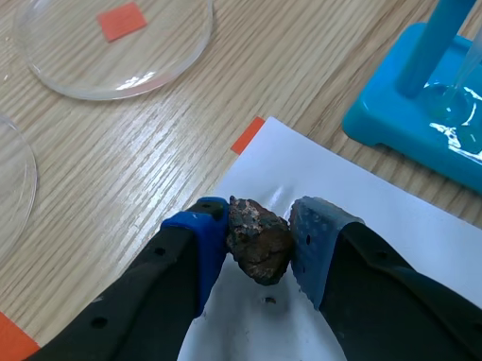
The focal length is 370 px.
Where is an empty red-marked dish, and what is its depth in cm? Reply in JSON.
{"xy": [62, 60], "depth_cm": 16.8}
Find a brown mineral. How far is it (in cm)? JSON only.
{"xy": [259, 249], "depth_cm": 12.6}
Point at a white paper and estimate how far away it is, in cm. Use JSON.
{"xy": [413, 245], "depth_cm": 12.6}
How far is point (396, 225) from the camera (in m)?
0.13
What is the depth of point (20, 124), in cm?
15.7
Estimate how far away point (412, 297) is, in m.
0.08
